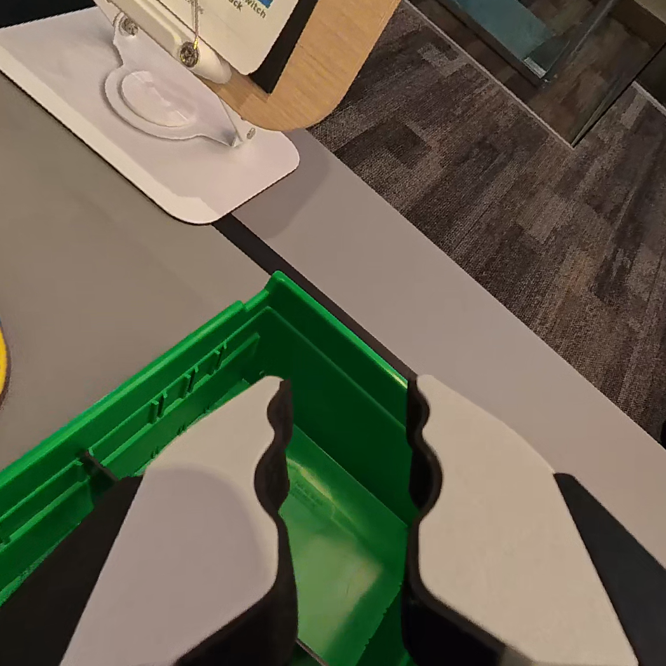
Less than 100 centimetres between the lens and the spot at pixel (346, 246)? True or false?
True

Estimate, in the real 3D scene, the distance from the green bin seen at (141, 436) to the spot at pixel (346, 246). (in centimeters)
28.4 centimetres

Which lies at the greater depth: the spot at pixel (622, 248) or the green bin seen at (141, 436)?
The spot at pixel (622, 248)

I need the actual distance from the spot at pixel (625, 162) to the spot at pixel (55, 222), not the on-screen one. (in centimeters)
299.3 centimetres

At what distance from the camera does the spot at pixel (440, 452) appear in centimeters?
9.7 centimetres

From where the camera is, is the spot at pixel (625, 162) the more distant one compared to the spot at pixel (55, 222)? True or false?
True

